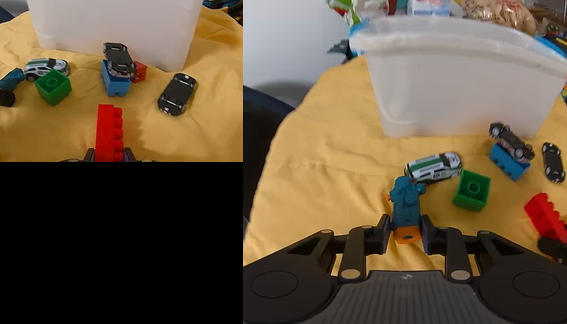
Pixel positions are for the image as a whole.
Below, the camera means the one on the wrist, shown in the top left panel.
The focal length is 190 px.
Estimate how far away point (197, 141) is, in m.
0.171
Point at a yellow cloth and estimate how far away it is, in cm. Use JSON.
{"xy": [213, 140], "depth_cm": 16.9}
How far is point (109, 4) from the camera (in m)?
0.208
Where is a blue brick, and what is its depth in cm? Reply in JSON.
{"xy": [115, 80], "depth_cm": 20.8}
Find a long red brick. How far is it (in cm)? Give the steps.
Position in the image: (108, 140)
Endpoints: (95, 146), (123, 146)
Size in pixels = 123 - 95 = 28 px
True size ≈ 2.1 cm
Distance from the camera = focal length * true size / size in pixels = 190 * 2.1 / 28 = 14.2 cm
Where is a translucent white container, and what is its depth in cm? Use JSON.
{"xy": [111, 13], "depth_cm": 21.7}
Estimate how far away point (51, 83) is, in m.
0.217
